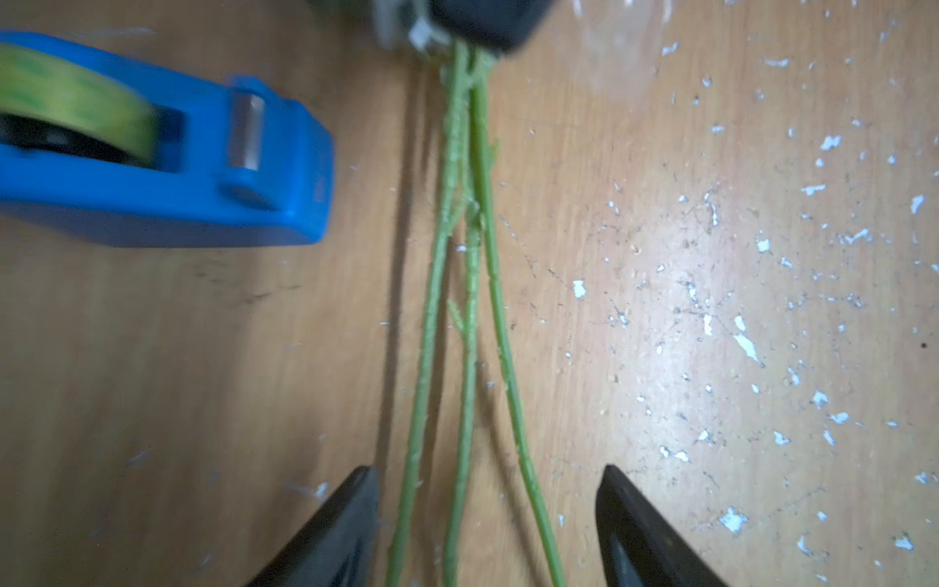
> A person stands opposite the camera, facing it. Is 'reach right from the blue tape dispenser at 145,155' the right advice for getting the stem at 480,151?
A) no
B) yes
A) no
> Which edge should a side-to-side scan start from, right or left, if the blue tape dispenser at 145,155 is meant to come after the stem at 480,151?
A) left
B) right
B) right
